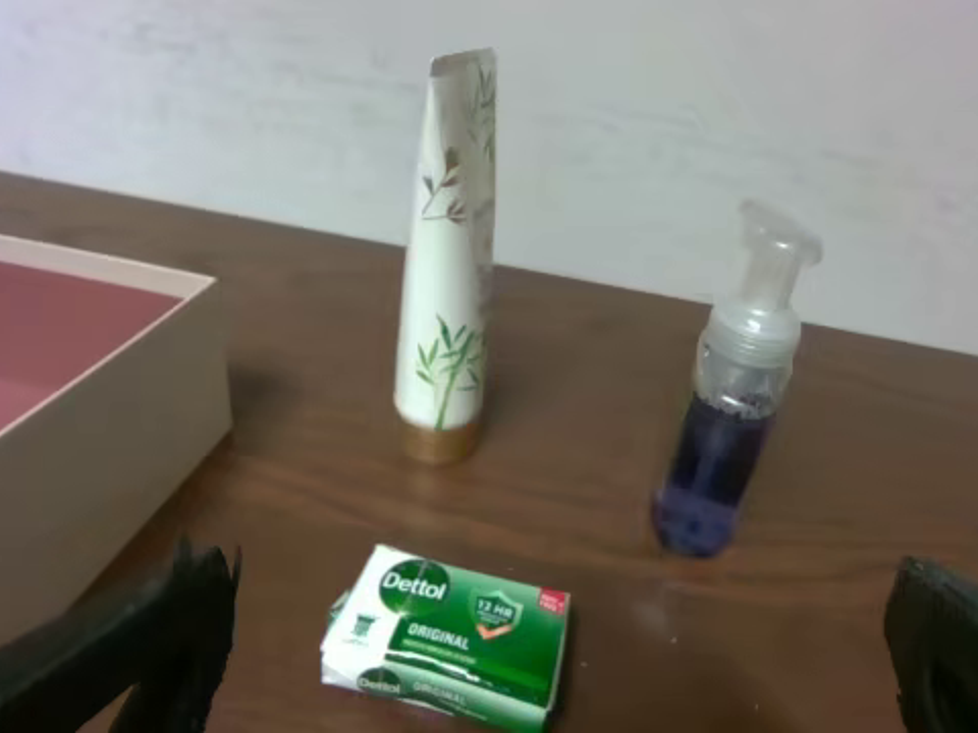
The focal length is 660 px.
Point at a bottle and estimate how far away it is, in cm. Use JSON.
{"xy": [752, 328], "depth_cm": 28.6}
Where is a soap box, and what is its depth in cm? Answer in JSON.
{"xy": [445, 640], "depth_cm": 24.3}
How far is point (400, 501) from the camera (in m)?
0.341
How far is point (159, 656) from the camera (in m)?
0.079
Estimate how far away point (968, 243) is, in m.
0.561
